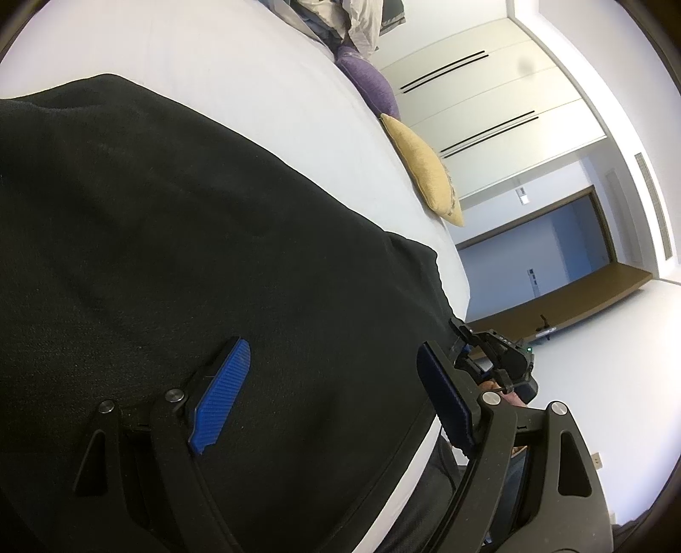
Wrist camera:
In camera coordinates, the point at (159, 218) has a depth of 0.1 m.
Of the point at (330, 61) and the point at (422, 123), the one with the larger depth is the point at (422, 123).
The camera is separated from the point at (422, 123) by 2.6 m.
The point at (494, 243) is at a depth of 2.7 m.
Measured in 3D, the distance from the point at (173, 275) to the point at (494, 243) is 3.4 m.
